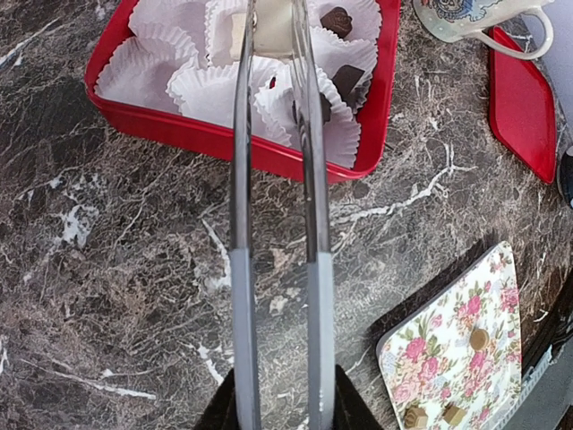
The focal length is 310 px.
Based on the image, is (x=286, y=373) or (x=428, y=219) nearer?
(x=286, y=373)

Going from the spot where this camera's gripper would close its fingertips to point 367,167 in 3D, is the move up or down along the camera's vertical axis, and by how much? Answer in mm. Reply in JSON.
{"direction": "up", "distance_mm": 84}

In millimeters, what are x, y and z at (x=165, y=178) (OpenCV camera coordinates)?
(-78, -26, 200)

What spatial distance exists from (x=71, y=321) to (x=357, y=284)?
226 mm

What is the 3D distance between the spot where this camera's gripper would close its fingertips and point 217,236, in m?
0.134

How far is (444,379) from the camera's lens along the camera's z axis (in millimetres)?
275

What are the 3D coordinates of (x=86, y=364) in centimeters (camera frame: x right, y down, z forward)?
(-14.6, 11.2, 18.2)

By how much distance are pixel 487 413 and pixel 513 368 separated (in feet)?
0.249

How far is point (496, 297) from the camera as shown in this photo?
0.978 feet

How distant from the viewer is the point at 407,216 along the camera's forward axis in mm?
257

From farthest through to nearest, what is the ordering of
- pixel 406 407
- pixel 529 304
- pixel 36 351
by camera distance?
1. pixel 529 304
2. pixel 406 407
3. pixel 36 351

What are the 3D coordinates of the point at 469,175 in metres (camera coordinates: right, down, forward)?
(0.203, -0.044, 0.283)

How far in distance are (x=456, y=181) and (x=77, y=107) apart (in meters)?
0.343

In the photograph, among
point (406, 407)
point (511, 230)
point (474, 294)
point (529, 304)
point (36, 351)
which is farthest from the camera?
point (529, 304)

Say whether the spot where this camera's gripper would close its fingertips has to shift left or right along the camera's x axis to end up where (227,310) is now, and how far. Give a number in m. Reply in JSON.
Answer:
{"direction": "left", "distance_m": 0.039}

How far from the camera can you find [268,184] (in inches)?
8.70

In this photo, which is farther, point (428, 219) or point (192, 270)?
point (428, 219)

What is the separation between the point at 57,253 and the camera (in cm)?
17.8

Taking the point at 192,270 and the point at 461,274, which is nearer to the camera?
the point at 192,270

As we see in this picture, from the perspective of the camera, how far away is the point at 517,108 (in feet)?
1.036

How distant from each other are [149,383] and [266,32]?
23.7cm

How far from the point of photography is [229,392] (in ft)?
0.219

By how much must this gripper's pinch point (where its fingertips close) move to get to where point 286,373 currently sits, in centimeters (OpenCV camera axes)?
(0.4, 7.3, 13.5)

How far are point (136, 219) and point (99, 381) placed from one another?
131 millimetres

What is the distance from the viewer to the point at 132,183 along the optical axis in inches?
7.64

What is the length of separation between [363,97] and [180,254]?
17.6cm

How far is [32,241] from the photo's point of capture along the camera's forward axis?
0.564 ft
